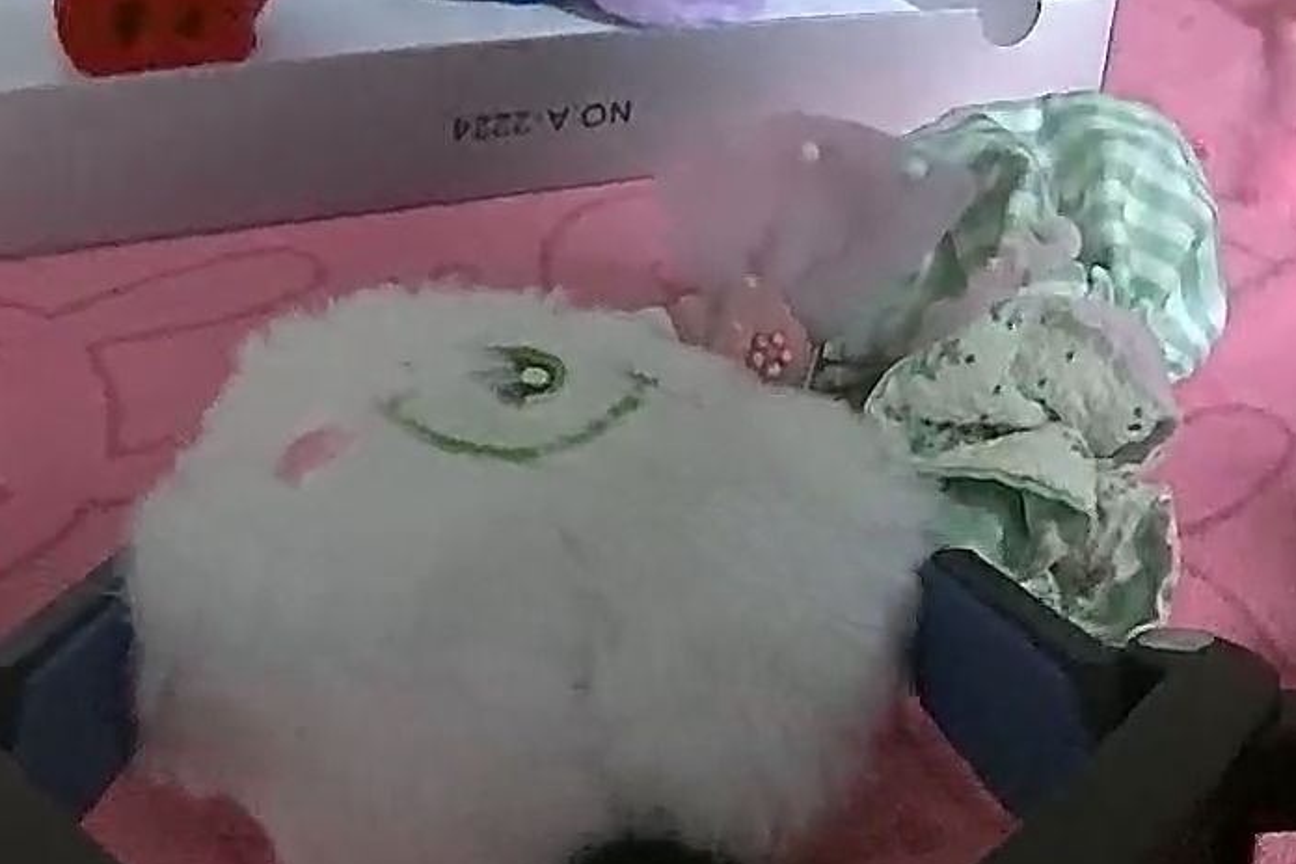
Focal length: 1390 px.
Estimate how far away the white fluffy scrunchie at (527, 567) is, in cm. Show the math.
True span ≈ 7.4 cm
Edges: (131, 602), (907, 633)
Span in the image = √((907 - 131)² + (633 - 602)²) = 777 px
Depth = focal length × true span / span in the image = 1390 × 7.4 / 777 = 13.2 cm
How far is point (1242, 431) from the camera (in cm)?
22.0
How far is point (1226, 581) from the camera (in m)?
0.187
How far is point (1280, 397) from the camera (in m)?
0.229
